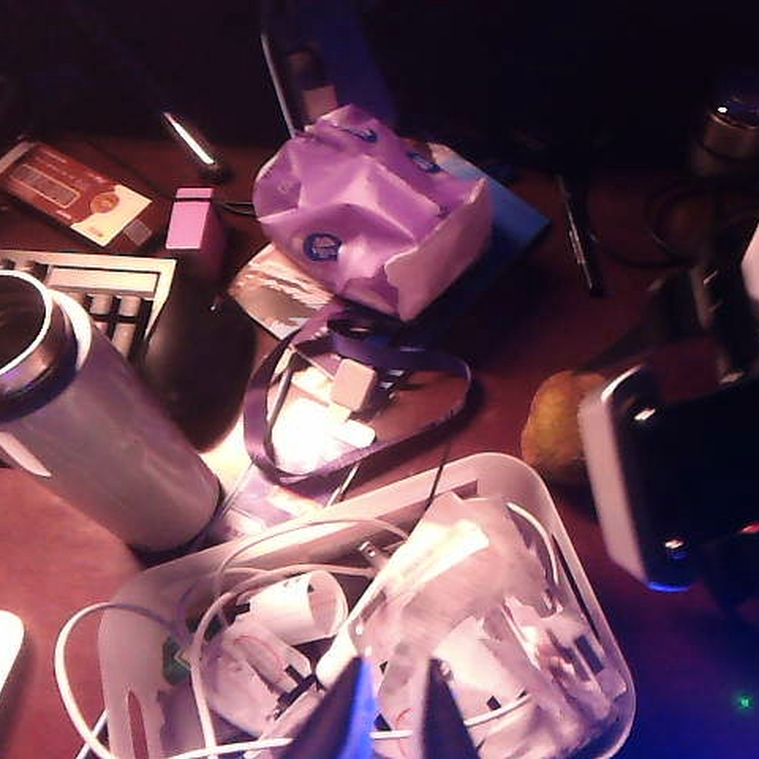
With the gripper as reference, the box near column 128, row 639 sits to the left.
To be level with the box near column 128, row 639, the gripper must still advance eighteen centimetres.
